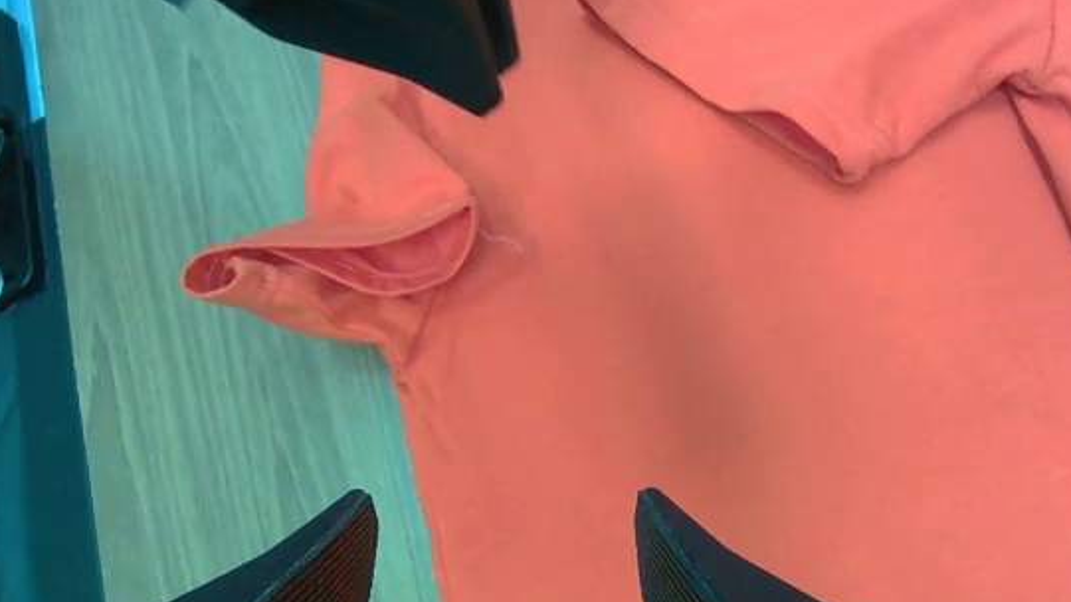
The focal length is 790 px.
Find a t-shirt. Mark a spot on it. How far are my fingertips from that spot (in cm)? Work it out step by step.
Where the fingertips would meet: pixel (503, 509), depth ≈ 14.9 cm
T-shirt: pixel (879, 377), depth ≈ 27.3 cm
Ahead = object depth - fingertip depth = 27.3 - 14.9 = 12.4 cm
Right of the fingertips ≈ 12.8 cm
Down from the fingertips ≈ -3.0 cm
Total distance = sqrt(ahead^2 + right^2 + down^2) = sqrt(12.4^2 + 12.8^2 + (-3.0)^2) = 18.1 cm
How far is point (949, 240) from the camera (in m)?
0.275
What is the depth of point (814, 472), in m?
0.274
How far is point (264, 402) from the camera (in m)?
0.358
